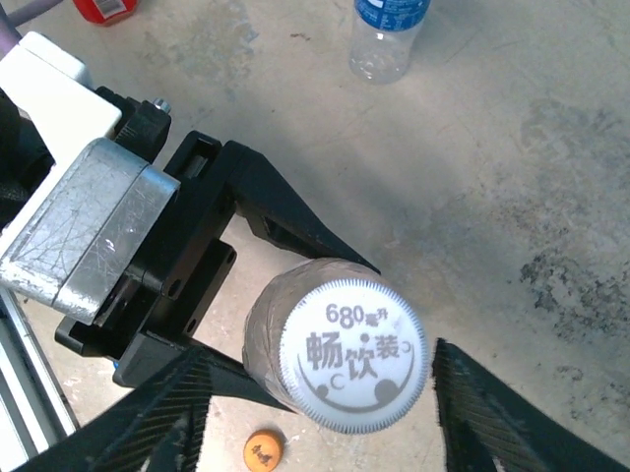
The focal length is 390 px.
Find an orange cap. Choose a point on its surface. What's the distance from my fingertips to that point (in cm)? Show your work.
Where the fingertips would meet: pixel (321, 365), depth ≈ 9.6 cm
Orange cap: pixel (263, 449), depth ≈ 29.6 cm
Ahead = object depth - fingertip depth = 29.6 - 9.6 = 20.0 cm
Right of the fingertips ≈ -4.2 cm
Down from the fingertips ≈ 13.5 cm
Distance = √(ahead² + right² + down²) = √(20.0² + (-4.2)² + 13.5²) = 24.5 cm
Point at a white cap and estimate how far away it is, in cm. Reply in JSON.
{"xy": [354, 367], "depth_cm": 7.7}
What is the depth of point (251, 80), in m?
0.400
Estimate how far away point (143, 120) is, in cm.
10.8
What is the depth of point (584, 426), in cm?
30.6
